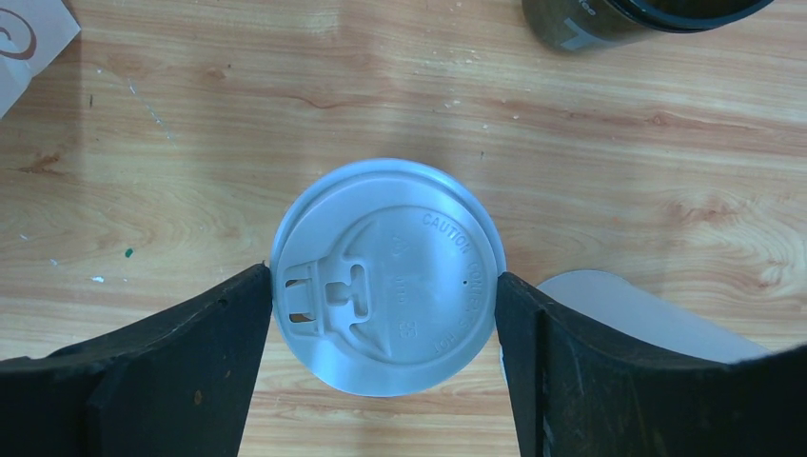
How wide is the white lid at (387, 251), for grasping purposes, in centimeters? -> About 7.9 cm.
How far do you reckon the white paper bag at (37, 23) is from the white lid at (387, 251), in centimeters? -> About 20.5 cm.
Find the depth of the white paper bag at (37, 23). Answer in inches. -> About 7.6 in.
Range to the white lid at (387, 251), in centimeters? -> About 14.1 cm.
